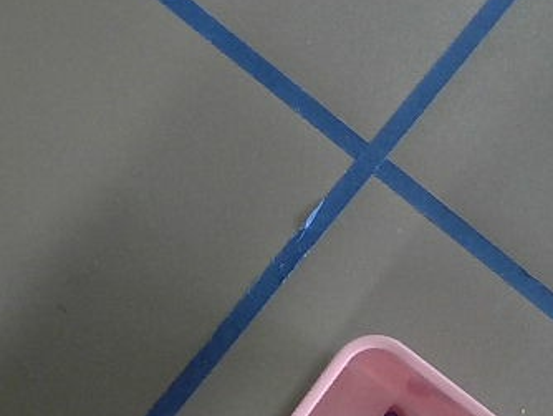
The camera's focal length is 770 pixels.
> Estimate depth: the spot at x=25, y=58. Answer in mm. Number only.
359
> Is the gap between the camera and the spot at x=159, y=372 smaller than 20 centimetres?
No.
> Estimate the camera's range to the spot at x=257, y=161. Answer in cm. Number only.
35
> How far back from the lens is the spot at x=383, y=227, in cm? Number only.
35
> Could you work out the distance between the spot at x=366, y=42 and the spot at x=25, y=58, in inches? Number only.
6
